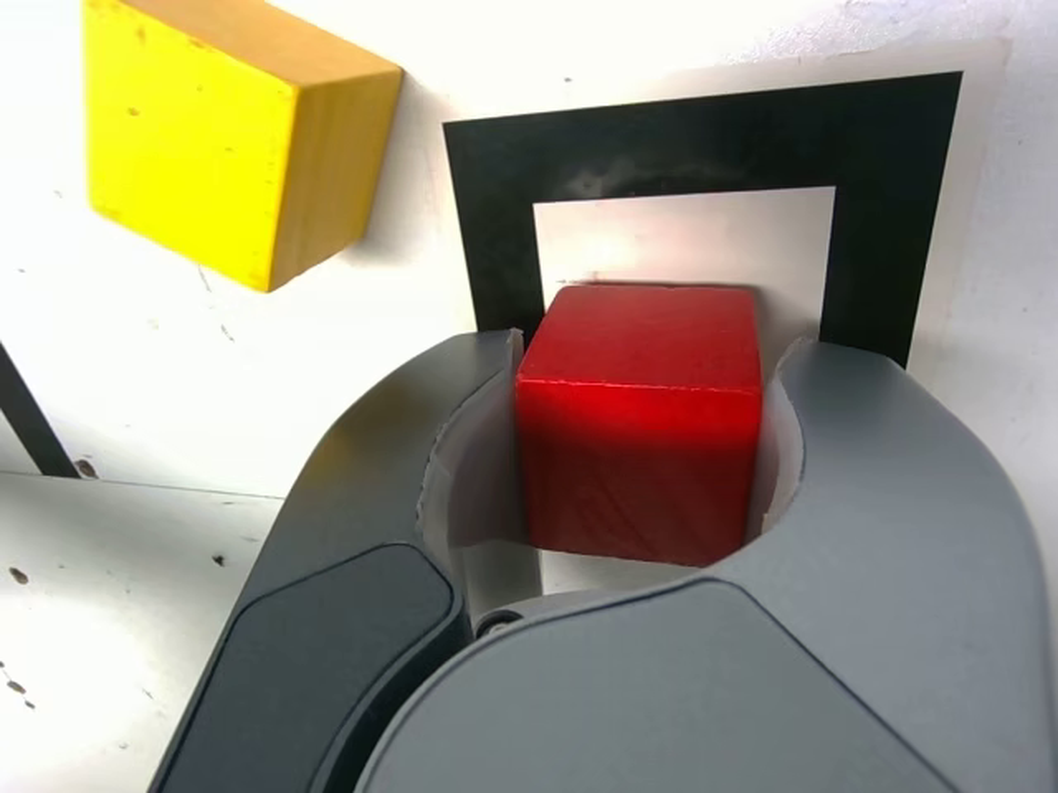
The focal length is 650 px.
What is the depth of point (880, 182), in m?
0.123
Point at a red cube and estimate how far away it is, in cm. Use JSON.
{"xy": [643, 415], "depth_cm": 10.4}
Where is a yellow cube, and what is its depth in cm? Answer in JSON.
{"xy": [233, 134], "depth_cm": 10.9}
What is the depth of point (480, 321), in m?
0.162
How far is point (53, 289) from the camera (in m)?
0.195
